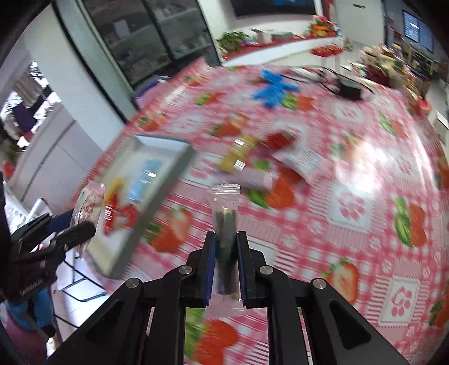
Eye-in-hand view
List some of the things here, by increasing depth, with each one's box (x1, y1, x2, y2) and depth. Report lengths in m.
- pink packet: [272, 147, 332, 185]; 0.231 m
- pink packet: [216, 168, 276, 191]; 0.255 m
- white shallow box: [86, 135, 195, 279]; 0.261 m
- yellow packet: [218, 135, 258, 173]; 0.279 m
- black power adapter: [337, 77, 362, 101]; 0.298 m
- blue packet: [128, 159, 161, 202]; 0.344 m
- yellow packet: [103, 177, 124, 207]; 0.344 m
- blue glove: [253, 69, 299, 108]; 0.361 m

